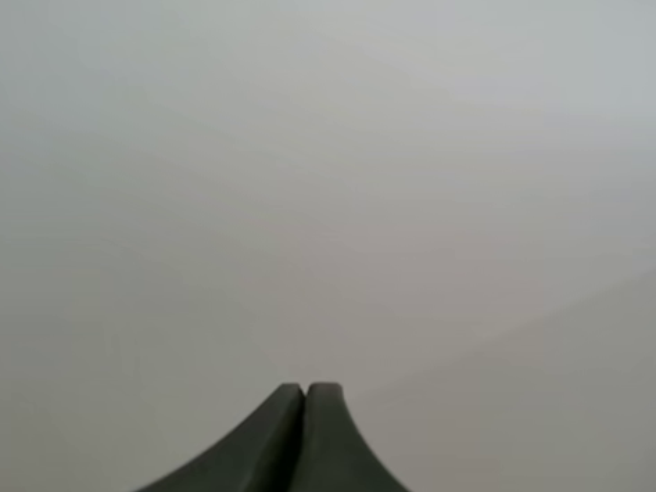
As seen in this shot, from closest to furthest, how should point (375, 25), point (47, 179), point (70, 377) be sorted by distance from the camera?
point (375, 25), point (47, 179), point (70, 377)

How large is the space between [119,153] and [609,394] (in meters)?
0.411

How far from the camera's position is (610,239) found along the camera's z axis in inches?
15.02

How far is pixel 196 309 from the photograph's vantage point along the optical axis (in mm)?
405

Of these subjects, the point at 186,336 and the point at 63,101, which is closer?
the point at 63,101

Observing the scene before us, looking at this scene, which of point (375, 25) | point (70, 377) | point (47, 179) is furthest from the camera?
point (70, 377)

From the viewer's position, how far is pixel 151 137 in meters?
0.377

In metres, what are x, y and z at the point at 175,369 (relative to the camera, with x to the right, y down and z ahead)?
(-0.116, 0.095, 0.417)

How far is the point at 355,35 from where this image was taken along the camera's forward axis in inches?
14.05

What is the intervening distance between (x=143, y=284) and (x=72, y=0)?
0.193 meters

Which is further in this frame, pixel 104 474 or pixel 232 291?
pixel 104 474

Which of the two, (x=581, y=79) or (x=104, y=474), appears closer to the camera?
(x=581, y=79)

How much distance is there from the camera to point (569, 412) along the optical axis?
0.413 m

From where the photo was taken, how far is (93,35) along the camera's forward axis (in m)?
0.364

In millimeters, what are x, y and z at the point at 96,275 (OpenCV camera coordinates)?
(-167, 22, 402)

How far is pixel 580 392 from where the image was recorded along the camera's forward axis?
1.343 ft

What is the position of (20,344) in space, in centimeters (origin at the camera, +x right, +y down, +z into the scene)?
(-23.0, 7.4, 41.7)

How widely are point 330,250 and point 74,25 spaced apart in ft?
0.732

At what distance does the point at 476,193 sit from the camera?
1.240ft

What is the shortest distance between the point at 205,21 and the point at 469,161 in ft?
0.652

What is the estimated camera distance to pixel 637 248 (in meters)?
0.382

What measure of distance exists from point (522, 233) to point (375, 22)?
0.586 ft

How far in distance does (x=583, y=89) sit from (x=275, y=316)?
0.893 ft
